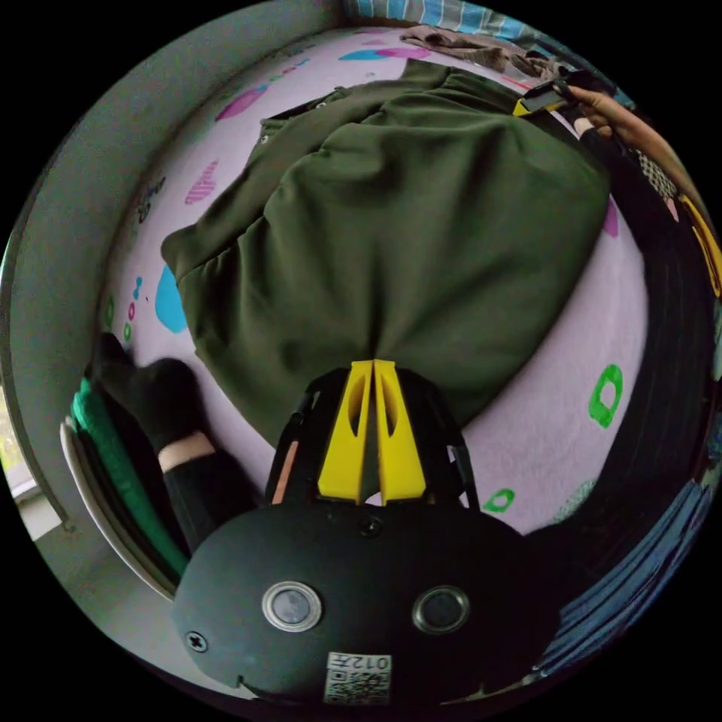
Prompt: please estimate depth for pixel (506, 442)
Report lengths in cm. Reply in plain English.
Response: I'd say 17.9 centimeters.

Prompt: please estimate depth for pixel (532, 477)
Report lengths in cm. Reply in plain English.
Response: I'd say 17.8 centimeters.

Prompt: please estimate depth for pixel (523, 452)
Report lengths in cm. Reply in plain English.
Response: I'd say 17.7 centimeters.

Prompt: please estimate depth for pixel (500, 470)
Report lengths in cm. Reply in plain English.
Response: I'd say 18.3 centimeters.

